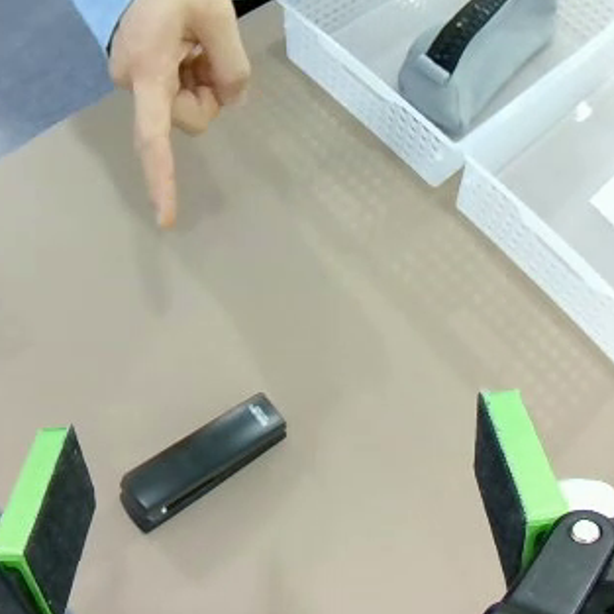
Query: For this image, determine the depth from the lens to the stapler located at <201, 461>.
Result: 17.0 inches
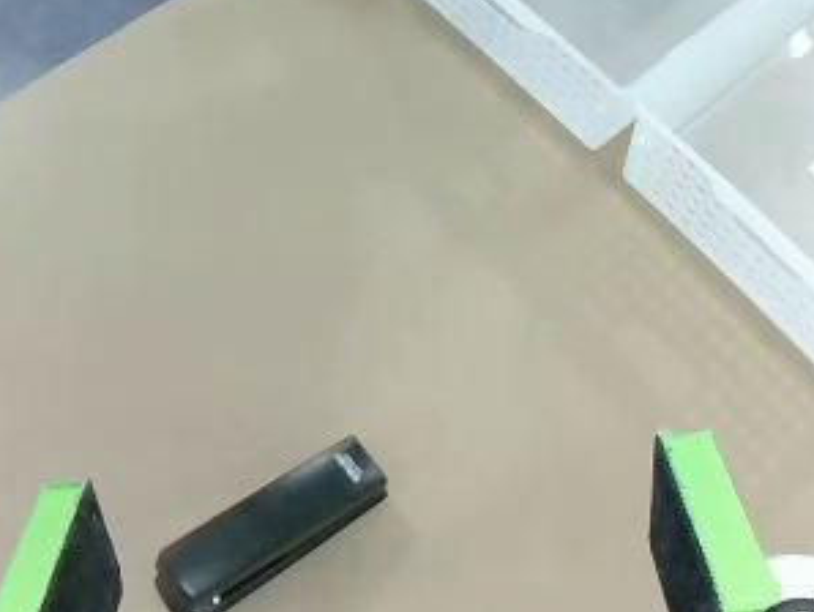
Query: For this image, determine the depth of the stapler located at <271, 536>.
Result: 17.0 inches
